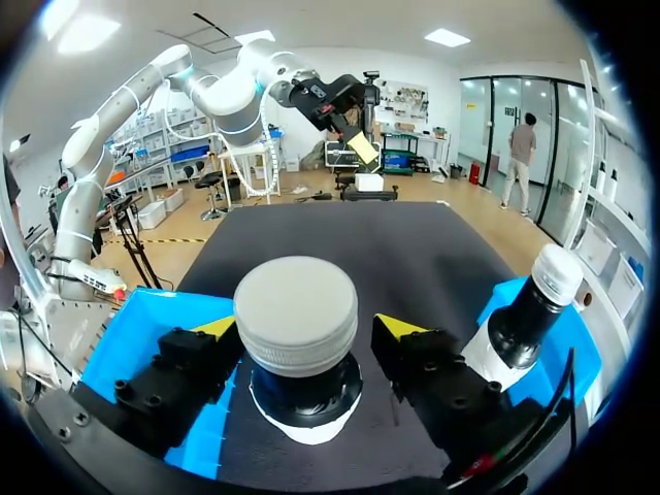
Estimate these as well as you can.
Query: Please tell me the depth of the surface at (458, 150) as seen from the camera. Reply in plain English.
Result: Maybe 3.97 metres.
Query: the depth at the surface at (397, 205)? Reply in plain English.
Result: It's roughly 0.60 metres from the lens.
Query: Which is at a greater distance from the camera, the surface at (200, 166) or the surface at (288, 208)? Reply in plain English.
Result: The more distant is the surface at (200, 166).
Query: how much behind the surface at (140, 235) is the surface at (477, 171)
Reply in plain English.
Result: I'd say 1.26 metres.
Query: Is the surface at (375, 380) at less than 0.4 metres from the camera? True or false?
Result: True.
